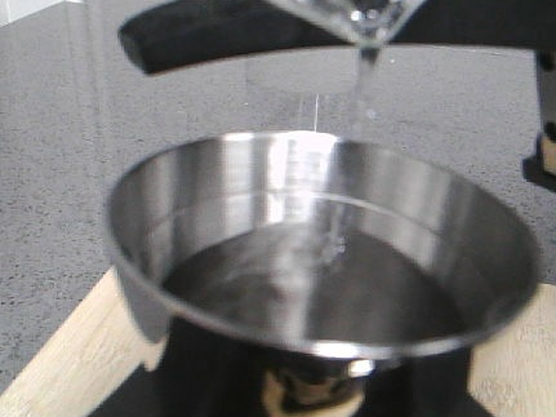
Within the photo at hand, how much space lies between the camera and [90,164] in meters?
0.46

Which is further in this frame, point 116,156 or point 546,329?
point 116,156

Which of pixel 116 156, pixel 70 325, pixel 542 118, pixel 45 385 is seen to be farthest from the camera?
pixel 116 156

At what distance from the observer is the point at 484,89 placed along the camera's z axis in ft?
2.06

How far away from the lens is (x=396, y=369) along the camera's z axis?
0.231ft

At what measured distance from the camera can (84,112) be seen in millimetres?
529

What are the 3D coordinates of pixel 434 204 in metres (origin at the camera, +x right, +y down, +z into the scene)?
(0.033, -0.001, 0.133)

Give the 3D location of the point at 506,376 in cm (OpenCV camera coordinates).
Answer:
(9.8, 7.1, 27.7)

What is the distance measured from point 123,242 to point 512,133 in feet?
1.63

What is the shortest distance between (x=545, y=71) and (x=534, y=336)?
21.8cm

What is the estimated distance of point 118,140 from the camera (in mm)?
489

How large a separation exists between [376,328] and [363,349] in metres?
0.07

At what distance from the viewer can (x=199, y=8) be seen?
7.7 centimetres

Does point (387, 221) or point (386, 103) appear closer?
point (387, 221)

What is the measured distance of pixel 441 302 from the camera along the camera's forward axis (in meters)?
0.13

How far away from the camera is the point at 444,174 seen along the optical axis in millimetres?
130

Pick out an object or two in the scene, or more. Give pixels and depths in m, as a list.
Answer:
- steel jigger [320, 240]: 0.146 m

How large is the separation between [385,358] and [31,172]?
415 millimetres
